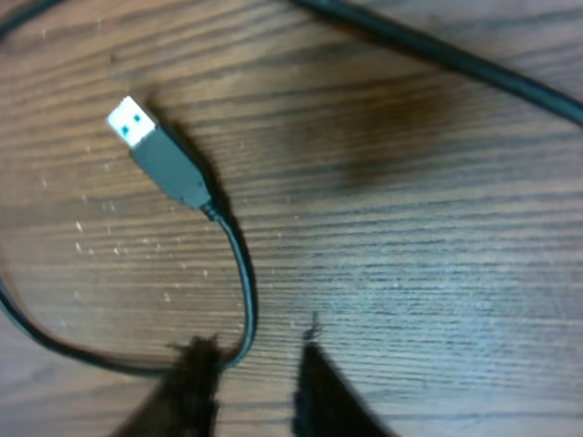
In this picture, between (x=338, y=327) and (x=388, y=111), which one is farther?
(x=338, y=327)

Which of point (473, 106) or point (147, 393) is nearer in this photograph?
point (473, 106)

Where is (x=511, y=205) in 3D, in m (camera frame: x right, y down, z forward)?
(0.062, -0.004, 0.115)

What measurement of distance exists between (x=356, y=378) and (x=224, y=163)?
0.10 m

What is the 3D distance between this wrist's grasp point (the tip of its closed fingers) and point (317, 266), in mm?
50

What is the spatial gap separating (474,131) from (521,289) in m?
0.05

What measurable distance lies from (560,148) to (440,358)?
0.08 m

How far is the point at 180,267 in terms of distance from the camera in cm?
15.5

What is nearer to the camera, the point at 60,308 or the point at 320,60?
the point at 320,60

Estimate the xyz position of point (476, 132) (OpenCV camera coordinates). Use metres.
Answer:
(0.050, -0.023, 0.110)

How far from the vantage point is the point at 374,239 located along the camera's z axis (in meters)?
0.13

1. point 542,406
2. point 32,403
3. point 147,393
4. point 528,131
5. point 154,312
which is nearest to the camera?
point 528,131

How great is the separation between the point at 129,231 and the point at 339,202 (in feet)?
0.28

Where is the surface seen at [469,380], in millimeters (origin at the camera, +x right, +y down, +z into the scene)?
(62, 56, 141)

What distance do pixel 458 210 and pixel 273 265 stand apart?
0.208 ft

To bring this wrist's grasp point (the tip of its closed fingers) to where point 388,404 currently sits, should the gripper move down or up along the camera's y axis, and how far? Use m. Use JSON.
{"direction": "down", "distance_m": 0.038}

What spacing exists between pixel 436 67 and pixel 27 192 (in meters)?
0.16

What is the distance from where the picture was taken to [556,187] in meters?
0.11

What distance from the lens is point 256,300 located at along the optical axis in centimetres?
15.1

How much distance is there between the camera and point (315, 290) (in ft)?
0.47

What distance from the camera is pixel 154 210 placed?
147 mm

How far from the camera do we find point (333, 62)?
11.2cm

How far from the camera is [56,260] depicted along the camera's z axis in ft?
0.56

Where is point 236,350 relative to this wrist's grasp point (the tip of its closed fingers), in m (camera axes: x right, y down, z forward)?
(-0.016, 0.021, 0.070)

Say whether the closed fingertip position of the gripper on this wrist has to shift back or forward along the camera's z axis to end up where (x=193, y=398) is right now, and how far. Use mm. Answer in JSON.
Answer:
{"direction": "back", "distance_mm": 30}

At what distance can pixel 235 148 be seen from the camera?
0.13 meters

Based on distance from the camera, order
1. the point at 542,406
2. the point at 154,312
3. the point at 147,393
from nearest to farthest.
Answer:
the point at 542,406 < the point at 154,312 < the point at 147,393
